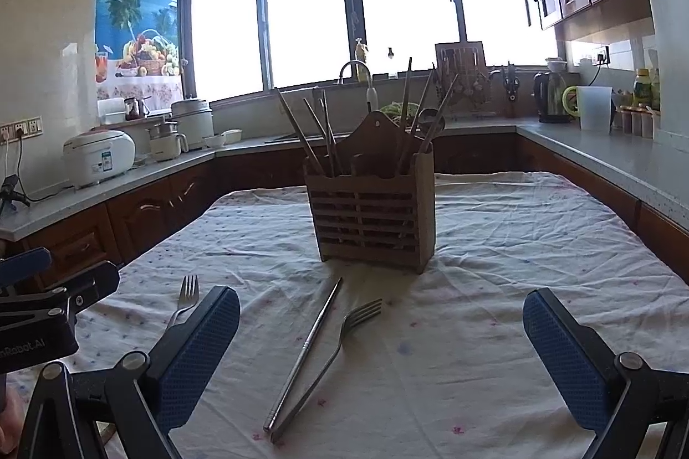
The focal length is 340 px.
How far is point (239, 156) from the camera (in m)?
1.547
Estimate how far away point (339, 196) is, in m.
0.408
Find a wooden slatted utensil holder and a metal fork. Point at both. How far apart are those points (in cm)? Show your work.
Wooden slatted utensil holder: pixel (370, 212), depth ≈ 39.6 cm
Metal fork: pixel (361, 315), depth ≈ 30.9 cm
Difference across the image ≈ 9.3 cm
Depth difference = 39.6 − 30.9 = 8.7 cm
Straight-line distance = √(difference across the image² + depth difference²) = √(9.3² + 8.7²) = 12.7 cm
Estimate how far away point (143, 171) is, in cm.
120.9
